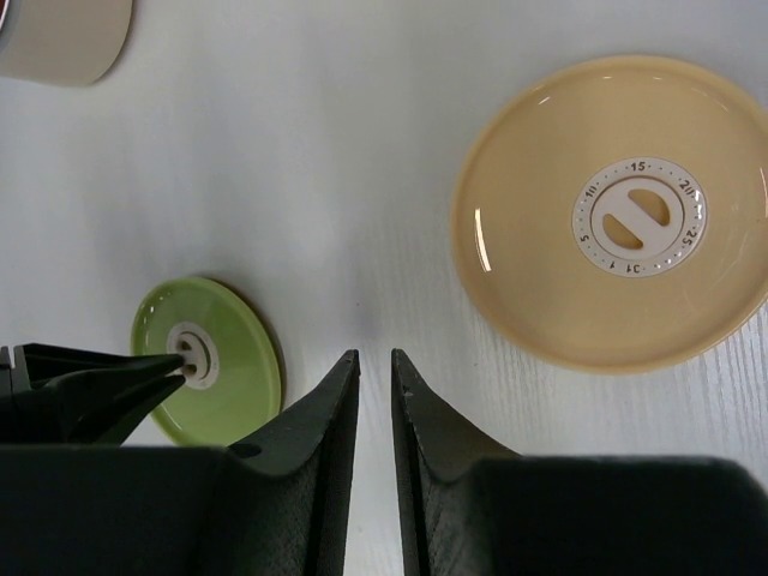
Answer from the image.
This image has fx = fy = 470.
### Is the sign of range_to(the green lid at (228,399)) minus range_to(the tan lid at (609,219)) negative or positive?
Positive.

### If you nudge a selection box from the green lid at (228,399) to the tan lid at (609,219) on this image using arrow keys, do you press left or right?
Right.

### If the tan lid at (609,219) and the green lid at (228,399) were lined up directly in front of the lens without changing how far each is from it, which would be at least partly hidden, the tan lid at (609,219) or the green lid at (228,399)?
The green lid.

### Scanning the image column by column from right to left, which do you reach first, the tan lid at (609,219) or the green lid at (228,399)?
The tan lid.

